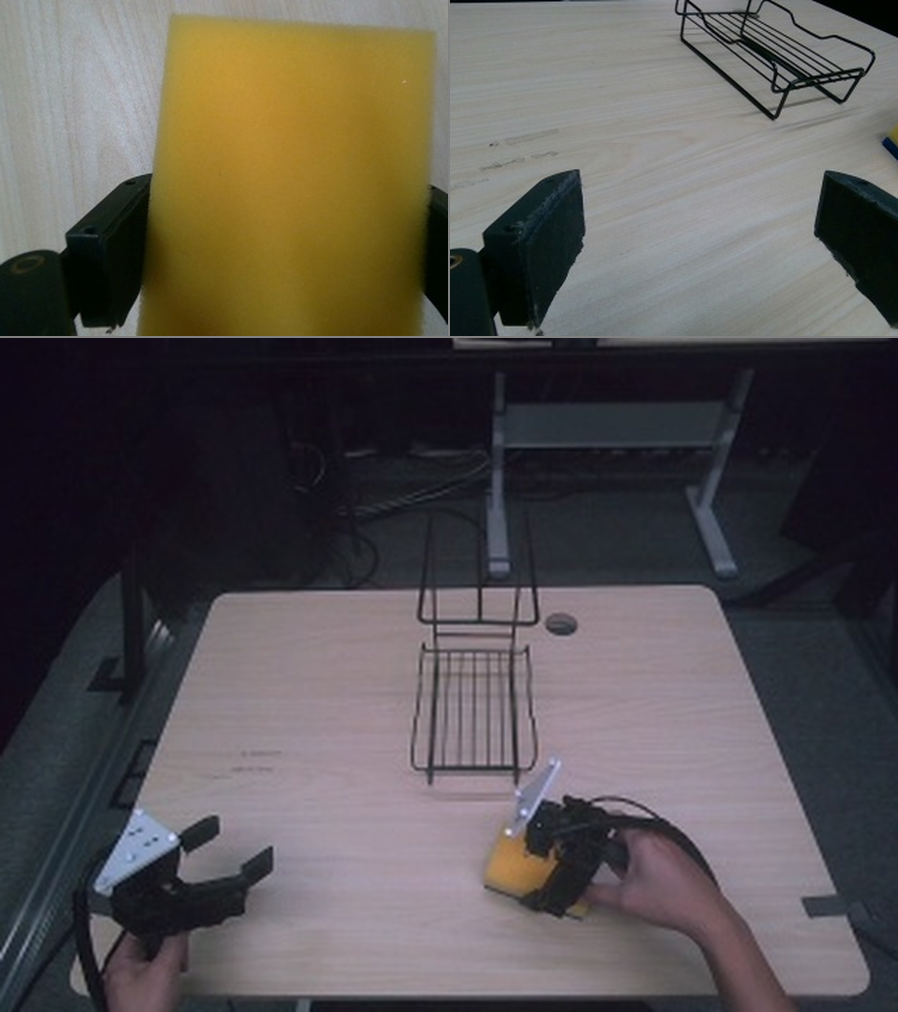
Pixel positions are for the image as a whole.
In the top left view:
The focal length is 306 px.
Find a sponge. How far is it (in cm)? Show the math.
Position in the image: (290, 182)
Edge pixels: (153, 174), (428, 191)
Apparent size = sqrt((428 - 153)^2 + (191 - 174)^2) = 276 px
True size: about 6.1 cm
Distance = focal length * true size / apparent size = 306 * 6.1 / 276 = 6.8 cm
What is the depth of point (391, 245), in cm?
6.3
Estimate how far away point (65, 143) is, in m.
0.114
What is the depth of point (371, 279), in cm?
6.3
